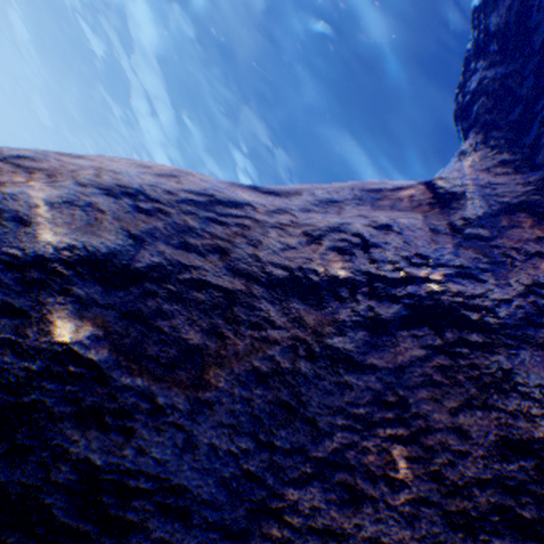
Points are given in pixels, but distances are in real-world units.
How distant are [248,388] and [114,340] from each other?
55cm

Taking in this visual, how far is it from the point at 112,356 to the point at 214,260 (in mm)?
632

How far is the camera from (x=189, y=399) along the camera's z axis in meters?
1.94

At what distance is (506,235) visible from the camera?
2641 mm

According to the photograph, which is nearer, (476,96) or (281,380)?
(281,380)

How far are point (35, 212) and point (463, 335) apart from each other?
6.07 feet

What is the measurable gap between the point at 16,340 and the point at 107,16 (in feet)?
73.5

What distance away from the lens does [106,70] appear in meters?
24.7

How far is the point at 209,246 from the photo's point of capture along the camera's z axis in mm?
2329

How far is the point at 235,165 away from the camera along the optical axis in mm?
18504

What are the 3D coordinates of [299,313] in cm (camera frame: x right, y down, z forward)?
(13, 19, 230)

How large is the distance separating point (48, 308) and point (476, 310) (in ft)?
5.87

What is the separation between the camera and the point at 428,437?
6.59 ft

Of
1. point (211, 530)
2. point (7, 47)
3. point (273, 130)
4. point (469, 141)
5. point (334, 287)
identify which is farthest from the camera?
point (7, 47)

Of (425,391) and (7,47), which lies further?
(7,47)

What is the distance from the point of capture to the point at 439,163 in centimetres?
1037

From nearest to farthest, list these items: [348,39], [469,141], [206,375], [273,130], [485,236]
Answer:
[206,375], [485,236], [469,141], [348,39], [273,130]

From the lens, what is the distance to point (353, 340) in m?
2.28

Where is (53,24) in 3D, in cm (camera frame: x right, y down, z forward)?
(-1152, -1312, 2766)

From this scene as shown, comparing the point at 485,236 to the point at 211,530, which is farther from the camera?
the point at 485,236

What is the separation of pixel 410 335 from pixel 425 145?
9.03 meters

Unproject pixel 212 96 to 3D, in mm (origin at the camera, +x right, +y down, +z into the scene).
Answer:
(-1917, -5817, 17050)

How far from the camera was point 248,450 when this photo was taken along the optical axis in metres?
1.95
